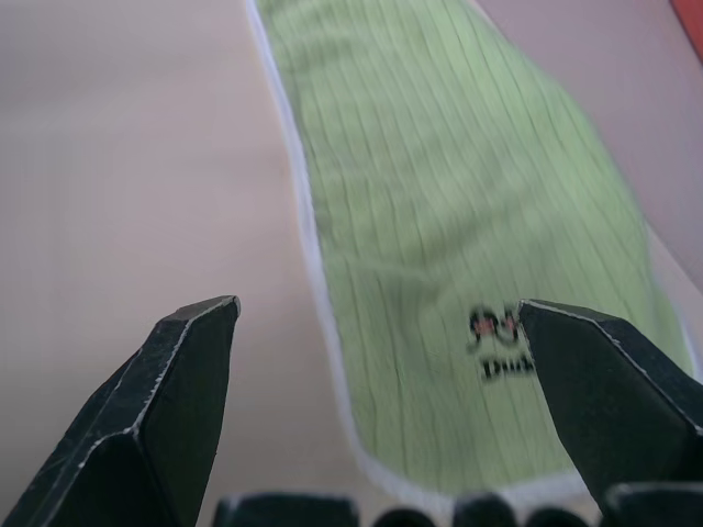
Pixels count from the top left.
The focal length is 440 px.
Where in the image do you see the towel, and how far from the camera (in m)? x=441, y=240, 0.238 meters
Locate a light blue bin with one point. I don't see the light blue bin anywhere in the frame.
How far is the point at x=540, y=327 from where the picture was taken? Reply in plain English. Looks like 0.095 meters.
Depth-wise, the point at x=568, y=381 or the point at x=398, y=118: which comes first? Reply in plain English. The point at x=568, y=381 is the nearer one.
